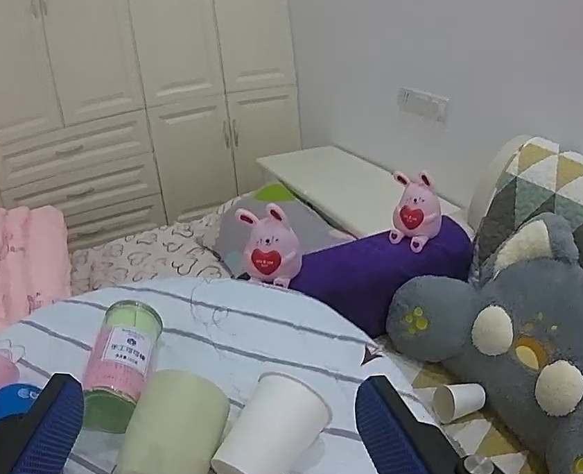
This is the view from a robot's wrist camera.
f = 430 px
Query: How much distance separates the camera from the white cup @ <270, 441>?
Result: 28.9 cm
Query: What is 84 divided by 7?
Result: 12
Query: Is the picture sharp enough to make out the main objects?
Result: Yes, they are clear enough
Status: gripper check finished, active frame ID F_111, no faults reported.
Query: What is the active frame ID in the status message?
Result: F_111
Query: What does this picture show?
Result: A bedroom seen from a gripper camera, with cups and a canister on a light surface in front and plush toys, pink bunnies and white cabinets behind.
